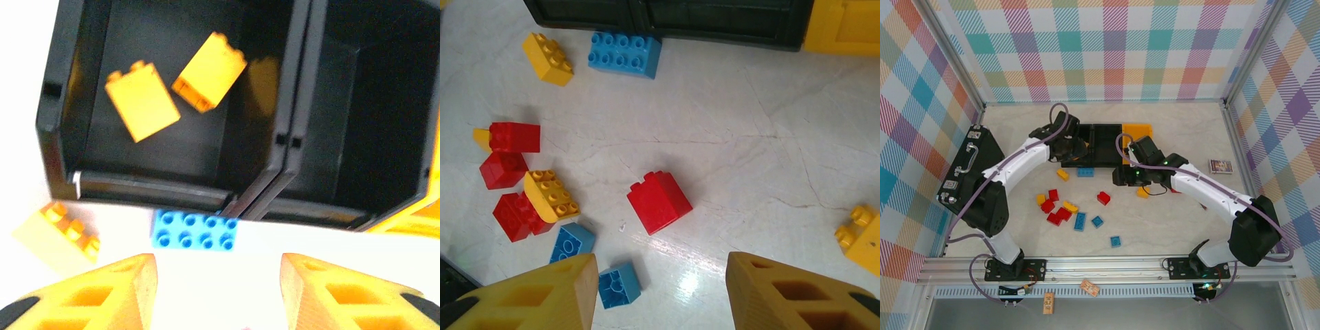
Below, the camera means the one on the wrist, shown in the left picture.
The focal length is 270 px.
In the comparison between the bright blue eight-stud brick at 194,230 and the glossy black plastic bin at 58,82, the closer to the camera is the glossy black plastic bin.
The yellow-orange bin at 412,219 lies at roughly 0.23 metres from the camera.
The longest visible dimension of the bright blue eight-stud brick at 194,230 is 0.06 metres.
